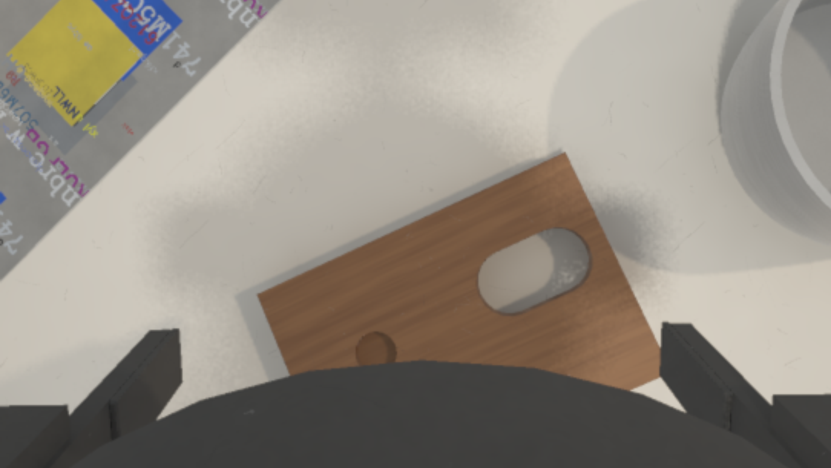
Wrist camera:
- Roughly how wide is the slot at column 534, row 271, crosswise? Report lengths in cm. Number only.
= 2.9
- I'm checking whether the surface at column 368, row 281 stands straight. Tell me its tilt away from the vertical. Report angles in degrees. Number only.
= 90
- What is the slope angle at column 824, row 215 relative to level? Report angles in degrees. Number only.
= 90
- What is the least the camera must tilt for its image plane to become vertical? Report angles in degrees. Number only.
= 83
